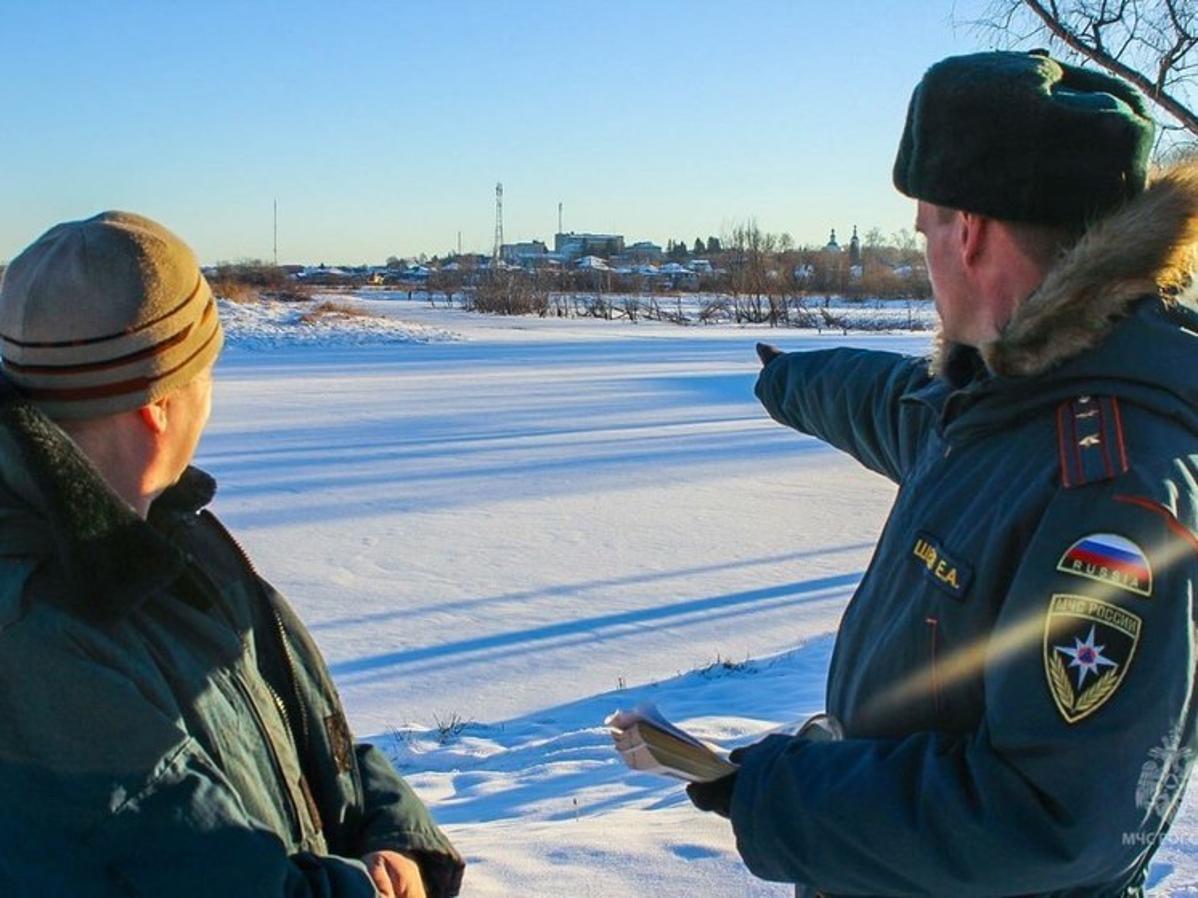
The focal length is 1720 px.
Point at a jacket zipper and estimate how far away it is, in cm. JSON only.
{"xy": [272, 689], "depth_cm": 183.2}
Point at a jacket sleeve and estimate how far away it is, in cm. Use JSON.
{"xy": [850, 402], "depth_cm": 228.9}
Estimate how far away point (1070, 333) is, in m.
1.698
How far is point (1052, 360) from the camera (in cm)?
171.0
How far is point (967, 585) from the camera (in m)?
1.716
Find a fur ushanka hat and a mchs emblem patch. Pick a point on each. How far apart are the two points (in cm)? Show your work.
Fur ushanka hat: pixel (1023, 138), depth ≈ 177.3 cm
Mchs emblem patch: pixel (1086, 653), depth ≈ 159.2 cm
Offset in the image plane ≈ 50.9 cm
Depth offset = 177.3 - 159.2 = 18.1 cm
Total distance = sqrt(offset in the image plane^2 + depth offset^2) = sqrt(50.9^2 + 18.1^2) = 54.0 cm
